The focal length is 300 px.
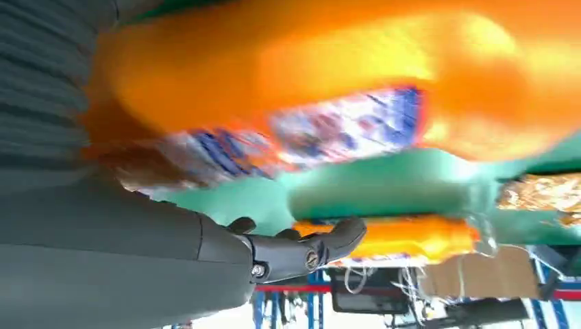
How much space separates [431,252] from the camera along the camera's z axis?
16.09 inches

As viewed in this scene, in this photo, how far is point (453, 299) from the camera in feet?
2.098

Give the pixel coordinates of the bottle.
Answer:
(308, 76)

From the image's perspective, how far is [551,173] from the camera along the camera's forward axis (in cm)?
28.4

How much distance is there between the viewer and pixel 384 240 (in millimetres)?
431

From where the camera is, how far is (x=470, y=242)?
0.398m
